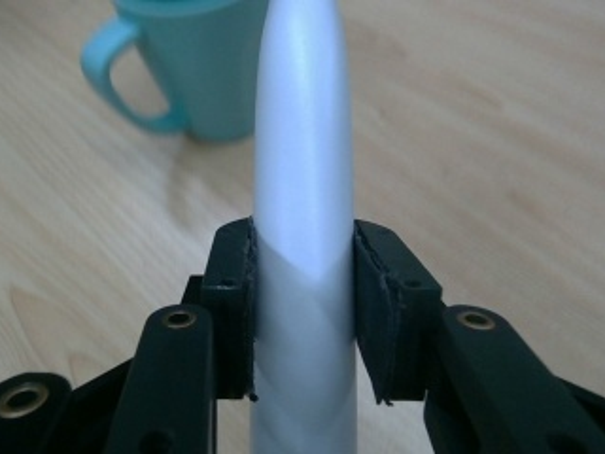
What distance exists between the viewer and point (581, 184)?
0.245m

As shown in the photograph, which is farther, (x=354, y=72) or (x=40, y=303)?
(x=354, y=72)

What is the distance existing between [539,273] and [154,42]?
22.1 centimetres

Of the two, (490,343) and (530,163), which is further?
(530,163)

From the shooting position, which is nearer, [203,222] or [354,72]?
[203,222]

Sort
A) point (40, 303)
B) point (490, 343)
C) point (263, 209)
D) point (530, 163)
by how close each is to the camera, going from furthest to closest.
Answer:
1. point (530, 163)
2. point (40, 303)
3. point (263, 209)
4. point (490, 343)

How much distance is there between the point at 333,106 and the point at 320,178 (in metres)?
0.018

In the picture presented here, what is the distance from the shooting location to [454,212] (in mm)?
237

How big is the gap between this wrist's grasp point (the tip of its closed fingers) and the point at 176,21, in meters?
0.122

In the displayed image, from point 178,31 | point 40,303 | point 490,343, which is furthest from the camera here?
point 40,303

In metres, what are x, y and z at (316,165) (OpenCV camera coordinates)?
(0.003, -0.014, 0.097)

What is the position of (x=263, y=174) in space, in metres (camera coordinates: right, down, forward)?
(-0.010, -0.013, 0.100)

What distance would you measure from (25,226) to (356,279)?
0.737ft

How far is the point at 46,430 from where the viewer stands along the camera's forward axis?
0.050 m

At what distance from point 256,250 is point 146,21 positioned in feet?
0.425

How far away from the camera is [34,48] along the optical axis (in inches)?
11.71

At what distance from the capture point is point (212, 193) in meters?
0.242

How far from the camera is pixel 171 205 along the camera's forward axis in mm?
239

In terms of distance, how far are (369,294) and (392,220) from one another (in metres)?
0.151

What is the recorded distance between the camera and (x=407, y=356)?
3.07 inches

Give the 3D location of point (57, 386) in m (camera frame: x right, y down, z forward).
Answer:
(-0.036, 0.024, 0.057)

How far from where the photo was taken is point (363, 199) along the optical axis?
240 millimetres

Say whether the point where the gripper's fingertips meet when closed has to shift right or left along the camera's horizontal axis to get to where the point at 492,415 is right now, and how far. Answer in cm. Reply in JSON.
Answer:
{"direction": "right", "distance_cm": 2.5}

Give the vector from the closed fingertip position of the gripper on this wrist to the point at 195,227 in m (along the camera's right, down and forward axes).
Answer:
(-0.060, -0.008, 0.120)

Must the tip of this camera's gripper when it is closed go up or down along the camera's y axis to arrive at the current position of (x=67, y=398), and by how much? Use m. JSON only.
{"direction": "down", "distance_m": 0.016}

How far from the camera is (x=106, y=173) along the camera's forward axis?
0.249m
